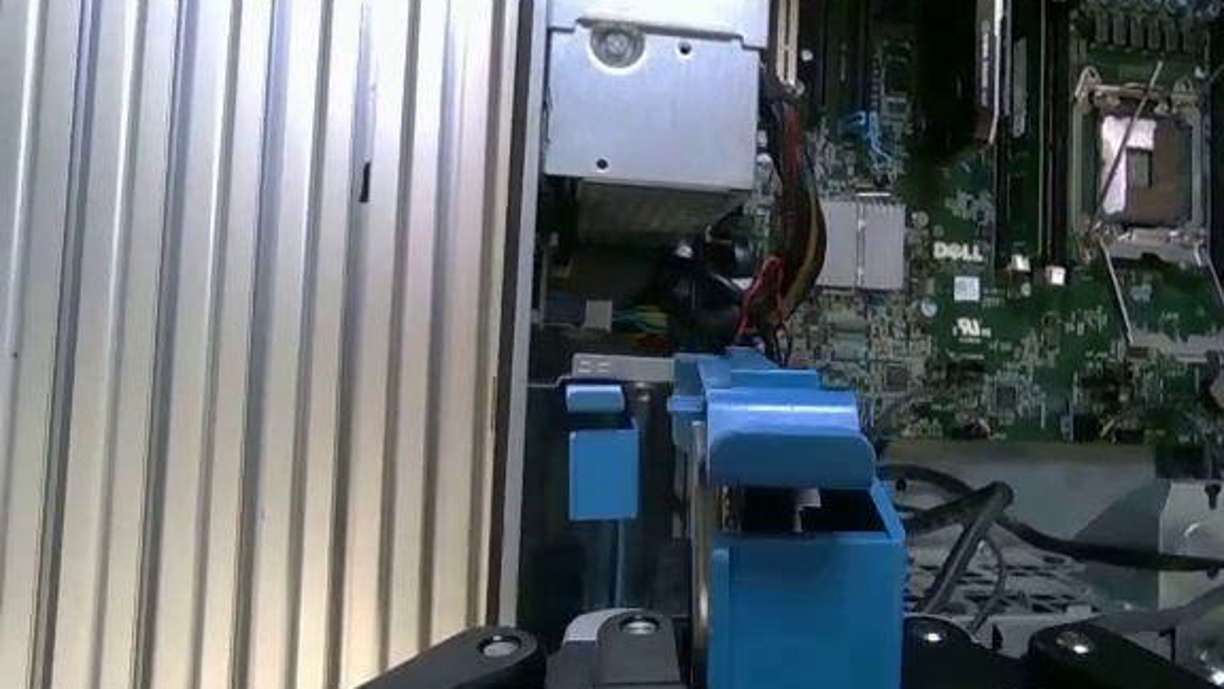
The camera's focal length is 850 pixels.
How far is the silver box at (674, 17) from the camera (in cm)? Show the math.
Actual size ≈ 6.5 cm
Edges: (549, 17), (768, 17)
Size in the image = 768 - 549 = 219 px
Distance = focal length × actual size / size in the image = 850 × 6.5 / 219 = 25.2 cm
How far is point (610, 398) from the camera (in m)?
0.243
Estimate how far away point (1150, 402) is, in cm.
42.8
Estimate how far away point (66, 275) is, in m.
0.365
